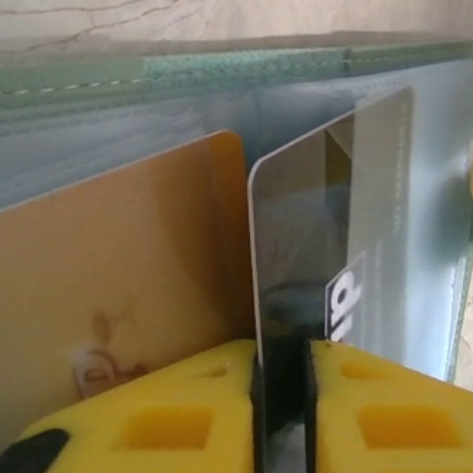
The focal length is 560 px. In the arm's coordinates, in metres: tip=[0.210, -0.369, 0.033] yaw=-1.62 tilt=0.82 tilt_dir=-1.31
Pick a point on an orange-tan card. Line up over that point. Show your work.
Orange-tan card: pixel (46, 286)
Where the gripper would land: (247, 349)
Error right in the image ≈ -0.033 m
Error up in the image ≈ 0.022 m
Image right, in the arm's axes = (cos(yaw), sin(yaw)) = (cos(-1.62), sin(-1.62)) = (-0.049, -0.999)
Image up, in the arm's axes = (-sin(yaw), cos(yaw)) = (0.999, -0.049)
Move = error right * image right + error up * image up = -0.033 * (-0.049, -0.999) + 0.022 * (0.999, -0.049) = (0.024, 0.032) m
New position = tip + move = (0.210, -0.369) + (0.024, 0.032) = (0.234, -0.337) m
Length of the move = sqrt(0.024^2 + 0.032^2) = 0.040 m
Lined up before moving (within 0.02 m)? 0.040 >= 0.02, so no
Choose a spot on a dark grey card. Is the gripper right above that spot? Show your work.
Dark grey card: pixel (323, 243)
Where the gripper would land: (247, 349)
Error right in the image ≈ 0.012 m
Error up in the image ≈ 0.019 m
Image right, in the arm's axes = (cos(yaw), sin(yaw)) = (cos(-1.62), sin(-1.62)) = (-0.049, -0.999)
Image up, in the arm's axes = (-sin(yaw), cos(yaw)) = (0.999, -0.049)
Move = error right * image right + error up * image up = 0.012 * (-0.049, -0.999) + 0.019 * (0.999, -0.049) = (0.018, -0.013) m
New position = tip + move = (0.210, -0.369) + (0.018, -0.013) = (0.228, -0.382) m
Length of the move = sqrt(0.018^2 + (-0.013)^2) = 0.022 m
Lined up (within 0.02 m)? 0.022 >= 0.02, so no
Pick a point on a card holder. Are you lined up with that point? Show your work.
Card holder: pixel (190, 75)
Where the gripper would land: (247, 349)
Error right in the image ≈ -0.006 m
Error up in the image ≈ 0.048 m
Image right, in the arm's axes = (cos(yaw), sin(yaw)) = (cos(-1.62), sin(-1.62)) = (-0.049, -0.999)
Image up, in the arm's axes = (-sin(yaw), cos(yaw)) = (0.999, -0.049)
Move = error right * image right + error up * image up = -0.006 * (-0.049, -0.999) + 0.048 * (0.999, -0.049) = (0.048, 0.004) m
New position = tip + move = (0.210, -0.369) + (0.048, 0.004) = (0.258, -0.365) m
Length of the move = sqrt(0.048^2 + 0.004^2) = 0.048 m
Lined up (within 0.02 m)? 0.048 >= 0.02, so no
